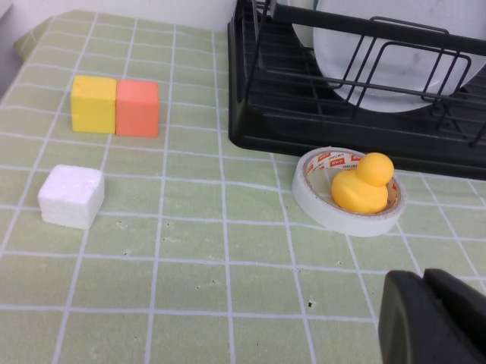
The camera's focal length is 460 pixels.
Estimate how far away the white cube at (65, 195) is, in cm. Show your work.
Real span ≈ 4.6 cm
Edges: (39, 191), (103, 201)
Apparent span = √((103 - 39)² + (201 - 191)²) = 65 px
Distance = focal length · real span / apparent span = 460 · 4.6 / 65 = 32.6 cm
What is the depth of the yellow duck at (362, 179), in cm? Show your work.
Real span ≈ 5.2 cm
Edges: (355, 213), (368, 154)
Apparent span = √((368 - 355)² + (213 - 154)²) = 60 px
Distance = focal length · real span / apparent span = 460 · 5.2 / 60 = 39.9 cm
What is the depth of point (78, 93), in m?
0.401
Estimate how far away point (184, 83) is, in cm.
52.9
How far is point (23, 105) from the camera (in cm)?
44.1
